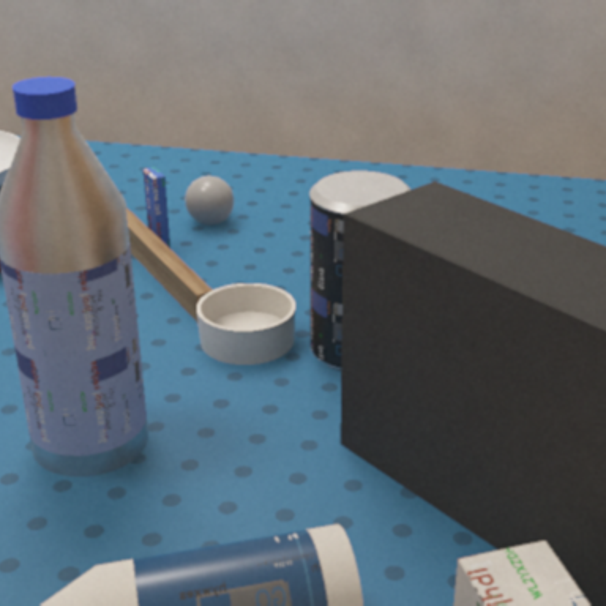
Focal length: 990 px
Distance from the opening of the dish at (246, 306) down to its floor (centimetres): 2cm
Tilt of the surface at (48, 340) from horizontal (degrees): 90°
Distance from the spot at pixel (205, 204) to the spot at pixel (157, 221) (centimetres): 6cm
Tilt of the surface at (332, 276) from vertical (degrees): 0°
